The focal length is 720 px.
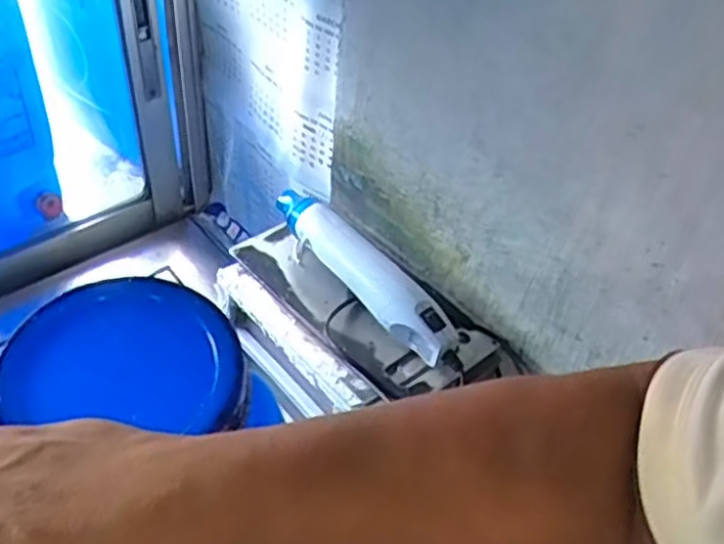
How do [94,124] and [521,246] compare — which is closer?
[521,246]

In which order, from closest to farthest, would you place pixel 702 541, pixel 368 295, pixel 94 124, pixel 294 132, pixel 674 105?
pixel 702 541 → pixel 674 105 → pixel 368 295 → pixel 294 132 → pixel 94 124

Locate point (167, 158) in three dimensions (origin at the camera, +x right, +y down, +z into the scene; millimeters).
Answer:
(-270, -157, 1002)

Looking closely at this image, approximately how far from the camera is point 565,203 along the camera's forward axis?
50.2 centimetres

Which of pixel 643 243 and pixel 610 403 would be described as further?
pixel 643 243

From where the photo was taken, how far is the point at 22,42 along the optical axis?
32.72 inches

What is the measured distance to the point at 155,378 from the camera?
36.0cm

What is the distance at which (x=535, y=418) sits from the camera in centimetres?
31.1

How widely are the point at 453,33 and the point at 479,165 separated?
10.0 cm

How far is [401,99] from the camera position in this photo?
59.0 centimetres

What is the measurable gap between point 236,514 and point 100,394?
112mm

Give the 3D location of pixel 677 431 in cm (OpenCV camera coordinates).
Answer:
(12.4, 6.3, 28.4)

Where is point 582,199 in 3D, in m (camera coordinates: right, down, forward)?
(0.150, -0.050, 0.490)

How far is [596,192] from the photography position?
18.91 inches

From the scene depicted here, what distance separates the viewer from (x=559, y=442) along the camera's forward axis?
0.30 metres

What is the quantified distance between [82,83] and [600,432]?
38.79 inches

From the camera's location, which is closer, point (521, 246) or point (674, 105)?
point (674, 105)

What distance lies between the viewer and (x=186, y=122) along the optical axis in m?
0.98

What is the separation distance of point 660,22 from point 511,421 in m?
0.21

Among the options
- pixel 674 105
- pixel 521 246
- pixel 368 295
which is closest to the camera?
pixel 674 105

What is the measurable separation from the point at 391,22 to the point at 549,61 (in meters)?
0.15

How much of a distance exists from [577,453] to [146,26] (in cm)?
75.0

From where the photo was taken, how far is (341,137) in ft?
2.23
